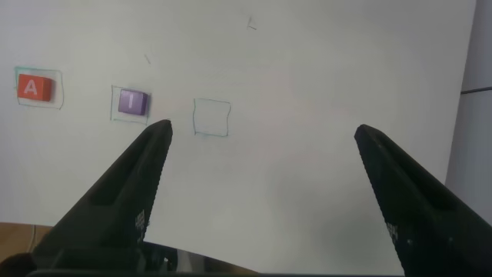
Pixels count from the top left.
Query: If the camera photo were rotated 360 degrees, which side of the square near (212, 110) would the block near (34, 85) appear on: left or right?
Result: left
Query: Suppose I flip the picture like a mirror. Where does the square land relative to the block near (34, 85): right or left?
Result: left
